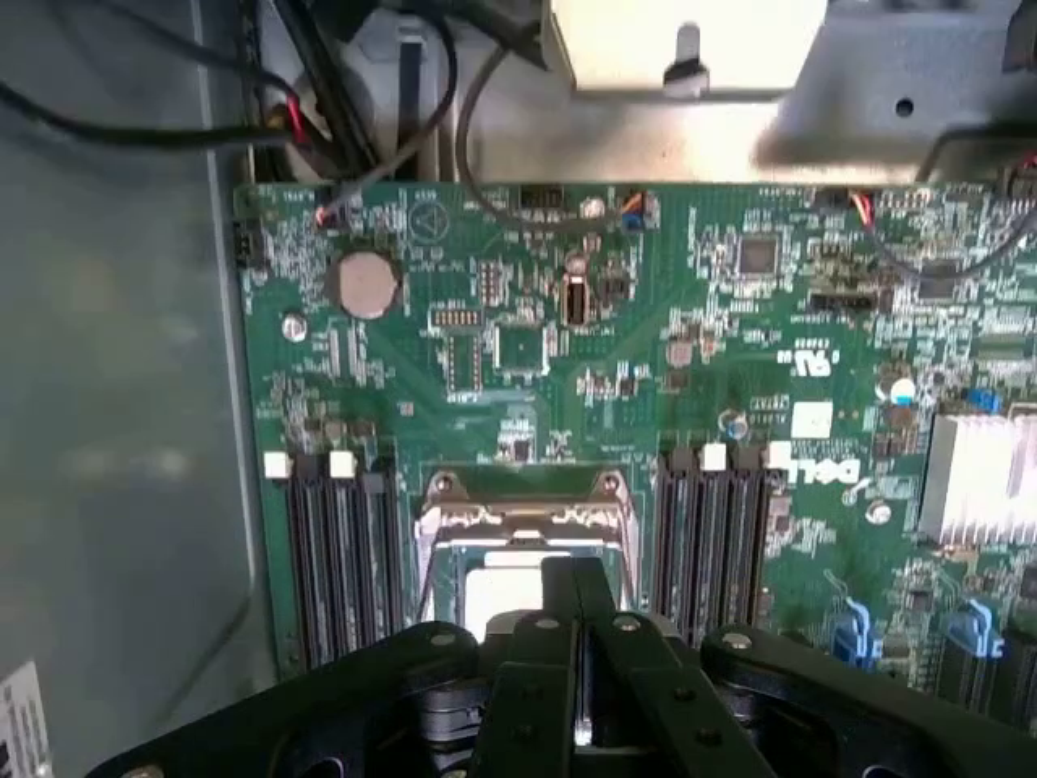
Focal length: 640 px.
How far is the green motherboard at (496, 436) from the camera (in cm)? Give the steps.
Physical size ~ 22.6 cm
Opposite edges: (255, 435), (933, 438)
Size in pixels = sqrt((933 - 255)**2 + (438 - 435)**2) = 678 px
Distance = focal length * physical size / size in pixels = 640 * 22.6 / 678 = 21.3 cm
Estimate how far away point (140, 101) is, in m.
0.15
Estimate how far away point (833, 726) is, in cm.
8.6
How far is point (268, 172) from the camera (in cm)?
20.2
